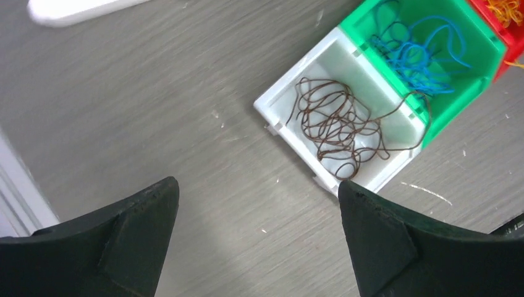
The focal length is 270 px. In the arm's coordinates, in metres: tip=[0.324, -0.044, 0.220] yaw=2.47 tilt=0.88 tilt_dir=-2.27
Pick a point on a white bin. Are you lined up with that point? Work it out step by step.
White bin: at (335, 62)
Going straight down, the gripper lands at: (255, 164)
Gap right in the image ≈ 0.093 m
Gap up in the image ≈ 0.120 m
Image right, in the arm's axes = (cos(yaw), sin(yaw)) = (cos(2.47), sin(2.47)) = (-0.783, 0.622)
Image up, in the arm's axes = (-sin(yaw), cos(yaw)) = (-0.622, -0.783)
Move = gap right × image right + gap up × image up = 0.093 × (-0.783, 0.622) + 0.120 × (-0.622, -0.783) = (-0.147, -0.036) m
Goal = tip + move = (0.324, -0.044) + (-0.147, -0.036) = (0.177, -0.080) m
Distance to move = √((-0.147)² + (-0.036)²) = 0.151 m
Lined up (within 0.02 m)? 0.151 ≥ 0.02, so no
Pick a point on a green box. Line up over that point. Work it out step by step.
Green box: at (486, 49)
Going straight down, the gripper lands at: (255, 164)
Gap right in the image ≈ 0.253 m
Gap up in the image ≈ 0.128 m
Image right, in the arm's axes = (cos(yaw), sin(yaw)) = (cos(2.47), sin(2.47)) = (-0.783, 0.622)
Image up, in the arm's axes = (-sin(yaw), cos(yaw)) = (-0.622, -0.783)
Move = gap right × image right + gap up × image up = 0.253 × (-0.783, 0.622) + 0.128 × (-0.622, -0.783) = (-0.278, 0.057) m
Goal = tip + move = (0.324, -0.044) + (-0.278, 0.057) = (0.046, 0.013) m
Distance to move = √((-0.278)² + 0.057²) = 0.284 m
Lined up already (within 0.02 m)? 0.284 ≥ 0.02, so no
